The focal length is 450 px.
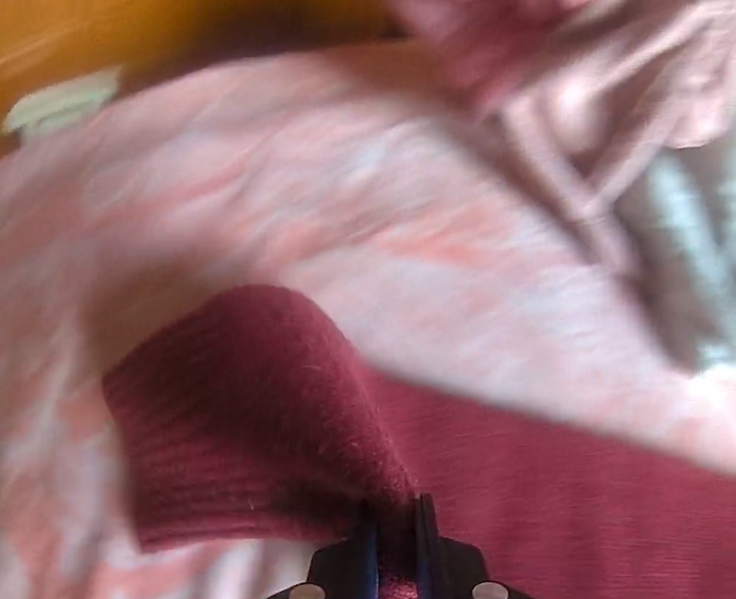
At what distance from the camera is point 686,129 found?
23.7cm

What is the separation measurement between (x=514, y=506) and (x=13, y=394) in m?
0.238

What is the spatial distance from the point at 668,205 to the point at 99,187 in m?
0.396

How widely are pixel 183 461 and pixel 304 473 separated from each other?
45 mm

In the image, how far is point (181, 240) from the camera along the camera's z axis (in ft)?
0.788

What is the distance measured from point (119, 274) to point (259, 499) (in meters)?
0.159

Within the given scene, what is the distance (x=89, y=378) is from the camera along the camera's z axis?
17.6cm

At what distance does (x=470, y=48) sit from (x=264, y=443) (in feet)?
1.163

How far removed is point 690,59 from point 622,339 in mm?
200

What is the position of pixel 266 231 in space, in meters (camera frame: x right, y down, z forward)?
(-0.057, -0.040, 0.252)

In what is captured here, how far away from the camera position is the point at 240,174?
28.9cm

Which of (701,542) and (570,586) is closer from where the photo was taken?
(570,586)

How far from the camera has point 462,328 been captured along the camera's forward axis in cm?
22.6

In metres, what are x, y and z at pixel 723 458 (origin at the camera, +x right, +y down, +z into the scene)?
(0.226, 0.088, 0.206)

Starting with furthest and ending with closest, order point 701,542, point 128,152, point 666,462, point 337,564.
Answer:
point 128,152 → point 666,462 → point 701,542 → point 337,564

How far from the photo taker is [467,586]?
0.071 meters

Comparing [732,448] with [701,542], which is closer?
[701,542]

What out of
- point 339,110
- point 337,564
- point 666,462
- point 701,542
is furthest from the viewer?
point 339,110

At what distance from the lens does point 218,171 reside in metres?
0.290

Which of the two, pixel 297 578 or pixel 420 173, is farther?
pixel 420 173

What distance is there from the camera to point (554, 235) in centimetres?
29.8

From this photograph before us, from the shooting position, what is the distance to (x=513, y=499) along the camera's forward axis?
0.166 m

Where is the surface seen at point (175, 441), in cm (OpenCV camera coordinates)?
(-6.7, 4.6, 13.8)
